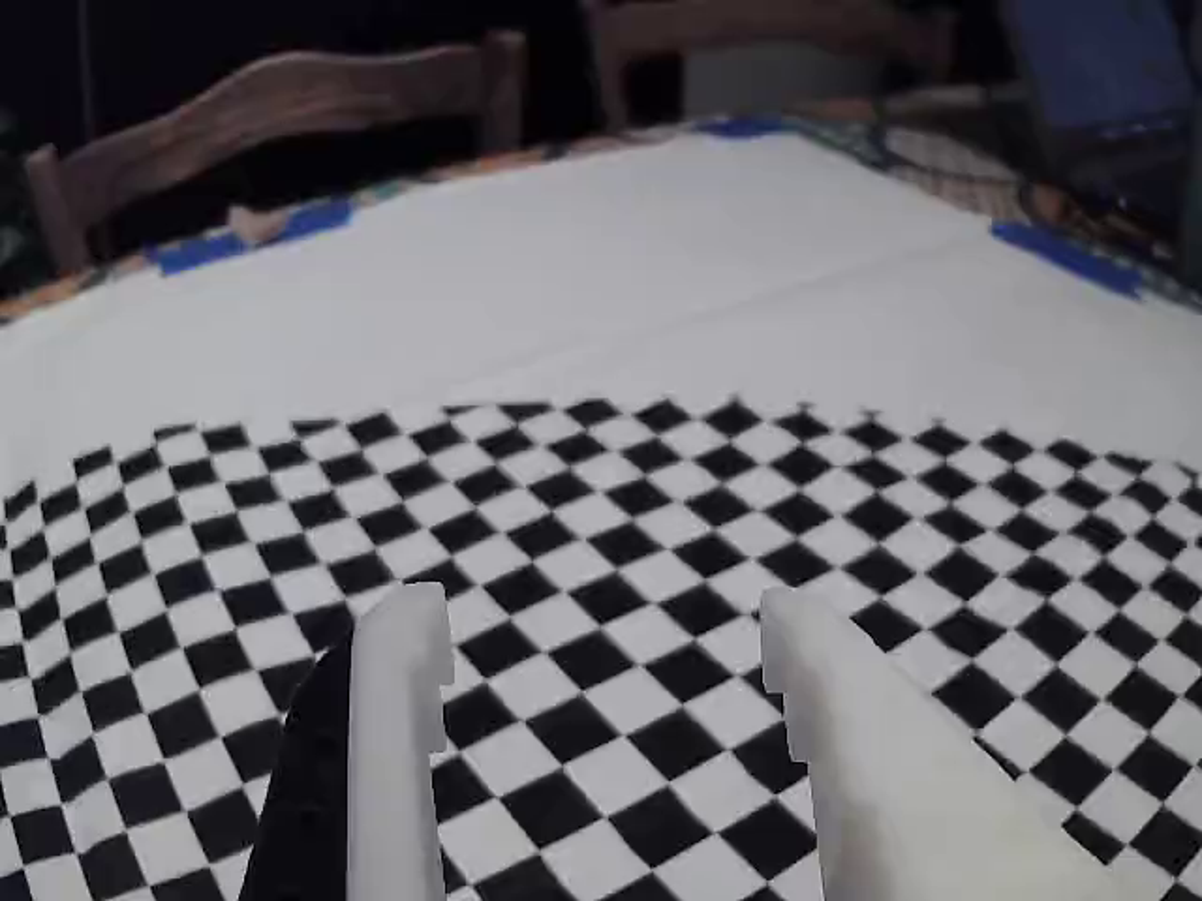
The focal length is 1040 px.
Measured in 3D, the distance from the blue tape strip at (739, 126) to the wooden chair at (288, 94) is 34.8 cm.
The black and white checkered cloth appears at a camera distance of 32.9 cm.
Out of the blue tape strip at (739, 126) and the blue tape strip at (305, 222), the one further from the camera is the blue tape strip at (739, 126).
